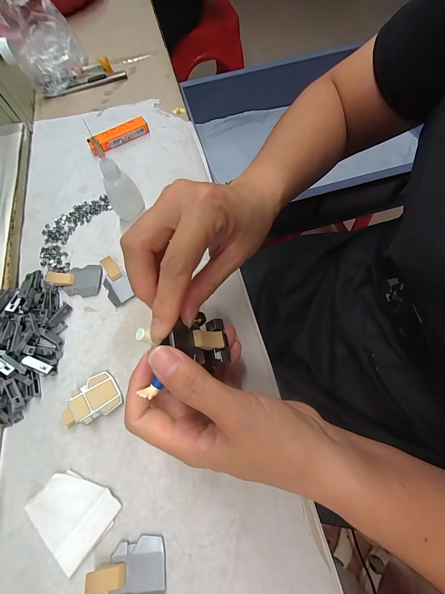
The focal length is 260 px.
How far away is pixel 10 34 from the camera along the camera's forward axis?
0.344 m

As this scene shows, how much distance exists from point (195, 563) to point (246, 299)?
195 millimetres

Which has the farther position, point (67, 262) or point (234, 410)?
point (67, 262)

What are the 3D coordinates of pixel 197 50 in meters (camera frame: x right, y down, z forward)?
(-0.093, -0.904, 0.940)

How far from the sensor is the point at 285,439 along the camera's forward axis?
124 mm

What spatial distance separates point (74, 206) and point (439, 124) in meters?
0.348

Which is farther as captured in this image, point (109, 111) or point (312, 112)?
point (109, 111)

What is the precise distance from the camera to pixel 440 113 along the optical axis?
18.8cm

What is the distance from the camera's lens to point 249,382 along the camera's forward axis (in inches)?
8.49

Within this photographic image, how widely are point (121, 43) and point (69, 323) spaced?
1.827 feet

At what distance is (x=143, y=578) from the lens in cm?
17.0

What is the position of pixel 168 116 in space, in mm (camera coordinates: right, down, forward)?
(-74, -247, 351)

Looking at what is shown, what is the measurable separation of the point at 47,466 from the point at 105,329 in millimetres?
114

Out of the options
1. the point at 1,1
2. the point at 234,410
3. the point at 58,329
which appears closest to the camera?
the point at 234,410

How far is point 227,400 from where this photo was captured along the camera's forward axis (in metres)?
0.124

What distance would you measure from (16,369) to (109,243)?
14.4 centimetres

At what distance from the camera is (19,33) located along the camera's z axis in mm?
345

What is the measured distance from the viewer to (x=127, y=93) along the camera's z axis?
377 mm

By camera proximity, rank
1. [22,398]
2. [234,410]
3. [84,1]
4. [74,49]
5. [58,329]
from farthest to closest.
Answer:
[84,1] → [74,49] → [58,329] → [22,398] → [234,410]

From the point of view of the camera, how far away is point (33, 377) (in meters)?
0.222

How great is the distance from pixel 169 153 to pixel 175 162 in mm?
19

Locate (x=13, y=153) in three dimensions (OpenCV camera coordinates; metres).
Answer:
(-0.258, -0.176, 0.315)
